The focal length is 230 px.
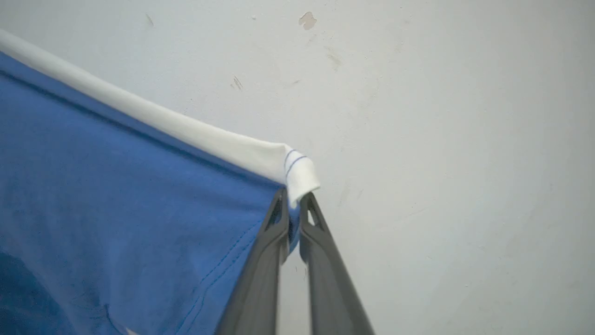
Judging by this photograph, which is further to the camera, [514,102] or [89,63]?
[89,63]

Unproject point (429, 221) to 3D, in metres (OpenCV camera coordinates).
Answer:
(0.162, 0.066, 0.275)

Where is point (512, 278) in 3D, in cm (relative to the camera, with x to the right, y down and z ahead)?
(27.8, 14.3, 28.0)

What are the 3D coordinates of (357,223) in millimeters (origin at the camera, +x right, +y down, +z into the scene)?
(76, 70, 284)

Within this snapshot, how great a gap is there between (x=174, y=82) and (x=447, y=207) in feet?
1.220

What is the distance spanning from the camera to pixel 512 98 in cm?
25.0

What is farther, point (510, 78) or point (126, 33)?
point (126, 33)

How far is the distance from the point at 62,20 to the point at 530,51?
0.572 m

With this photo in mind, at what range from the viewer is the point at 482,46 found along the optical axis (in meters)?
0.252

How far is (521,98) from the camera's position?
246 mm

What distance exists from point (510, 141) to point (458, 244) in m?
0.136

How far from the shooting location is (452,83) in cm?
25.9

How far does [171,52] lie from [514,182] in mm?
445

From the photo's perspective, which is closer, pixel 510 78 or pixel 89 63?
pixel 510 78

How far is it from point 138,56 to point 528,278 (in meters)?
0.574

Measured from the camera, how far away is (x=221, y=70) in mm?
279

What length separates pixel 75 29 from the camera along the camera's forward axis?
0.915ft

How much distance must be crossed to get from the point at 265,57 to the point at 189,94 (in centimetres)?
10.5

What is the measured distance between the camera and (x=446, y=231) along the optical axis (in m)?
0.275

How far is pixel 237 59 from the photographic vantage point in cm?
27.6

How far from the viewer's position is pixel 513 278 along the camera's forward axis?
0.918 ft
